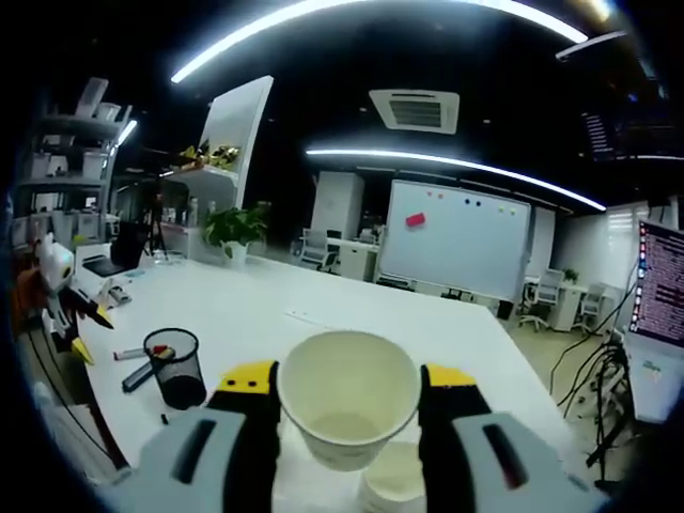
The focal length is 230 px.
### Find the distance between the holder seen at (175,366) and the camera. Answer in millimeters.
191 mm

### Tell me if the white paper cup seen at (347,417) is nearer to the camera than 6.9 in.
Yes

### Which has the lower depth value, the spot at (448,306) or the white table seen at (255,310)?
The white table seen at (255,310)

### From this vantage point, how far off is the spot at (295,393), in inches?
3.9 in

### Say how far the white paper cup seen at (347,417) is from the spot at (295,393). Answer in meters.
0.042 m

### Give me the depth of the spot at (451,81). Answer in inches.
63.7 in

